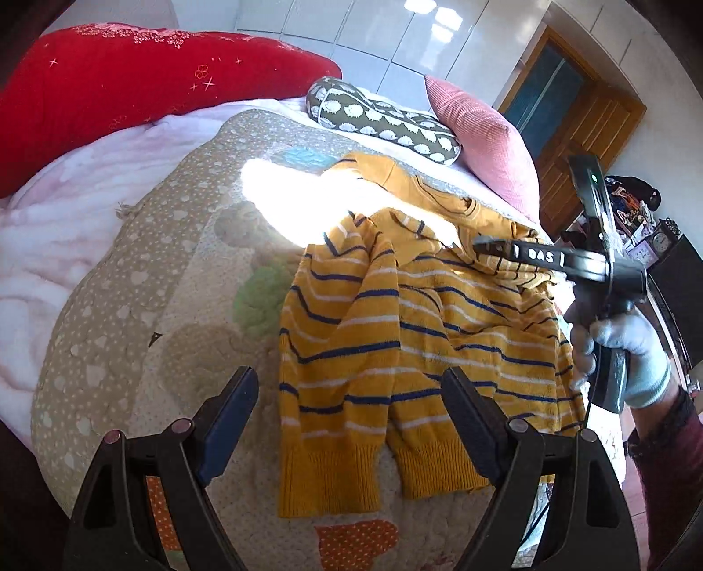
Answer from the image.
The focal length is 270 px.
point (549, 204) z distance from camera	211.4 cm
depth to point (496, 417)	7.2 cm
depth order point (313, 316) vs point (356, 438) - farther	point (313, 316)
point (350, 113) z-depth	49.8 cm
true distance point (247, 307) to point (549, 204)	302.7 cm
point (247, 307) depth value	21.2 cm
